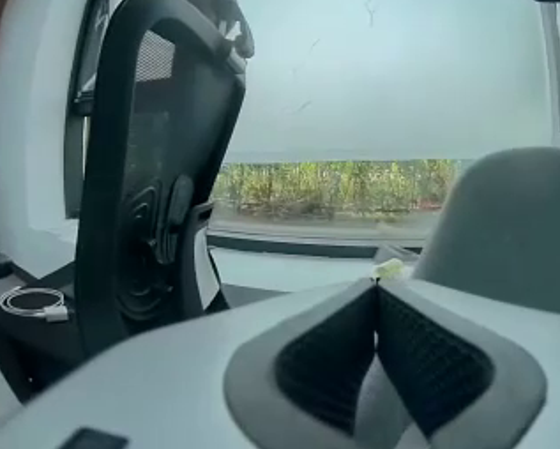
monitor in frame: No
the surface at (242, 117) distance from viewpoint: 114.6 centimeters
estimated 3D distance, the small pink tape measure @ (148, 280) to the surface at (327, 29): Not visible
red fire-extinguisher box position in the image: Red fire-extinguisher box not visible
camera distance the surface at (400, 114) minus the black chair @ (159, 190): 36.2 centimeters
